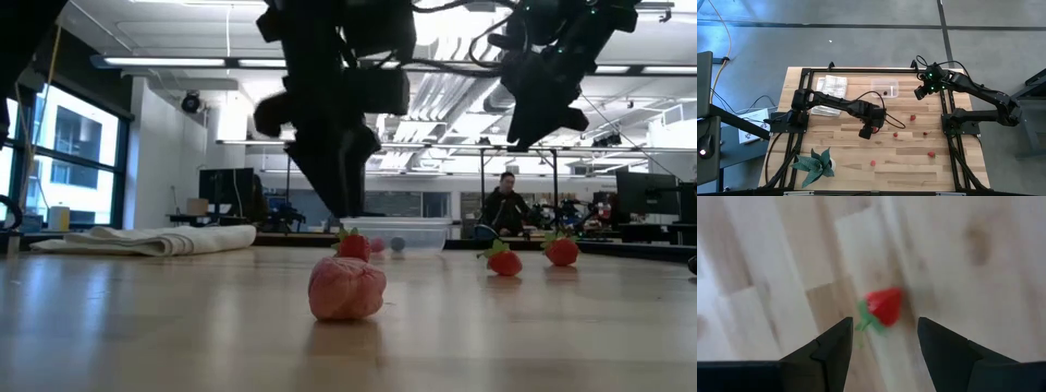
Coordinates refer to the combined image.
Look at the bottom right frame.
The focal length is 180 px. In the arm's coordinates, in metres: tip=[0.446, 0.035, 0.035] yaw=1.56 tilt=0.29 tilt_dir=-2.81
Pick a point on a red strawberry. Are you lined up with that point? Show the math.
Red strawberry: at (883, 306)
Spot straight below the gripper: (889, 315)
Error right in the picture ≈ -0.004 m
Error up in the picture ≈ 0.008 m
Picture right, in the arm's axes = (cos(yaw), sin(yaw)) = (cos(1.56), sin(1.56)) = (0.011, 1.000)
Picture up, in the arm's axes = (-sin(yaw), cos(yaw)) = (-1.000, 0.011)
Move = error right × picture right + error up × picture up = -0.004 × (0.011, 1.000) + 0.008 × (-1.000, 0.011) = (-0.008, -0.004) m
New position = tip + move = (0.446, 0.035) + (-0.008, -0.004) = (0.438, 0.031) m
Distance to move = √((-0.008)² + (-0.004)²) = 0.009 m
Lined up (within 0.02 m)? 0.009 < 0.02, so yes
